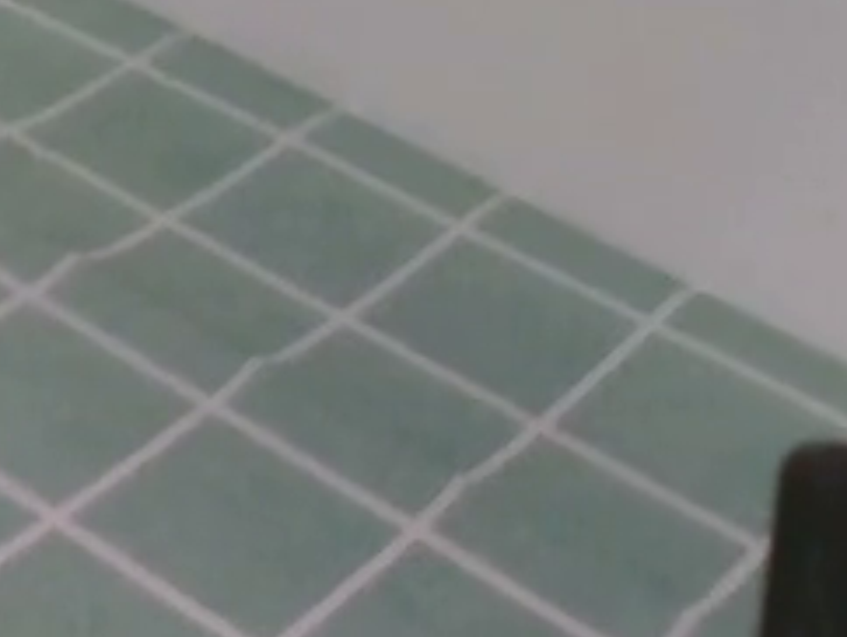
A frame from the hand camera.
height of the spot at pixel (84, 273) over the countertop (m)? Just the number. 0.000
